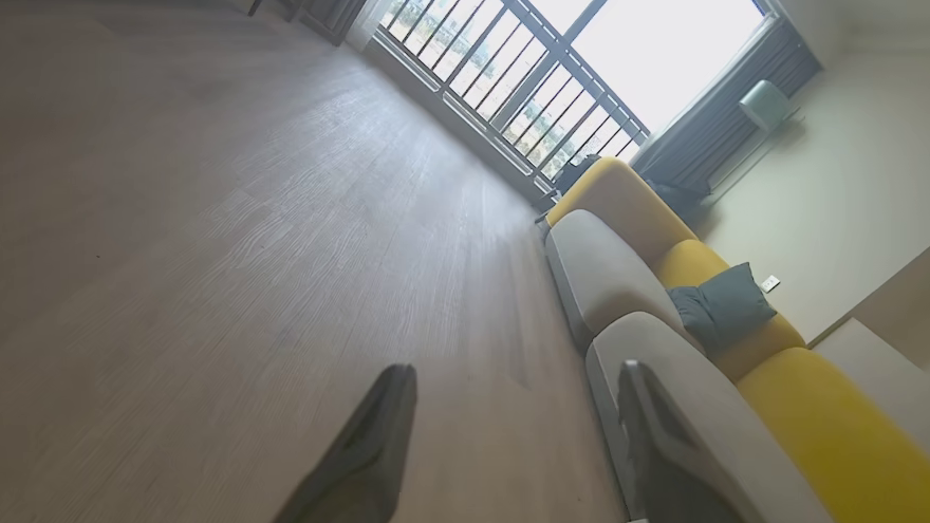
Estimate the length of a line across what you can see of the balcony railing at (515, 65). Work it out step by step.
Real span ≈ 73.7 cm
Edge pixels: (466, 115), (553, 28)
Span in pixels = √((553 − 466)² + (115 − 28)²) = 123 px
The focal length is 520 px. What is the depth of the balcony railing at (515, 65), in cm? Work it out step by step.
Distance = focal length × real span ÷ span in pixels = 520 × 73.7 ÷ 123 = 311.6 cm
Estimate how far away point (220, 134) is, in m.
1.220
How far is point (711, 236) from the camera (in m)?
3.051
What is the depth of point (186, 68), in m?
1.323
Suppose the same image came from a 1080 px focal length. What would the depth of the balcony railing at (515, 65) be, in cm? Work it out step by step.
Distance = focal length × real span ÷ span in pixels = 1080 × 73.7 ÷ 123 = 647.1 cm
